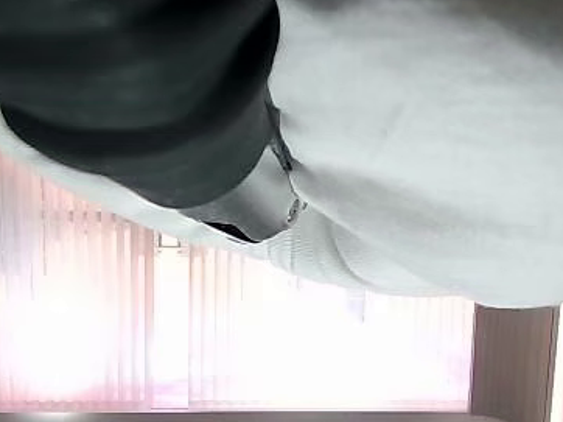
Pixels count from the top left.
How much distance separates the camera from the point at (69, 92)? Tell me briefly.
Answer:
From where the picture was taken, the point at (69, 92) is about 0.07 metres away.
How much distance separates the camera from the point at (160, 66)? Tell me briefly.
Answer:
From where the picture was taken, the point at (160, 66) is about 0.07 metres away.
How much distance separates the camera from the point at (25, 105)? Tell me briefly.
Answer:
From where the picture was taken, the point at (25, 105) is about 0.07 metres away.
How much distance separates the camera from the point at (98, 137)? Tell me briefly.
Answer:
From where the picture was taken, the point at (98, 137) is about 0.08 metres away.
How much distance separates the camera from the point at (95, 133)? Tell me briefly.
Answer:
From where the picture was taken, the point at (95, 133) is about 0.08 metres away.
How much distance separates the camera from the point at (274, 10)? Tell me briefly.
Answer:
From where the picture was taken, the point at (274, 10) is about 0.08 metres away.
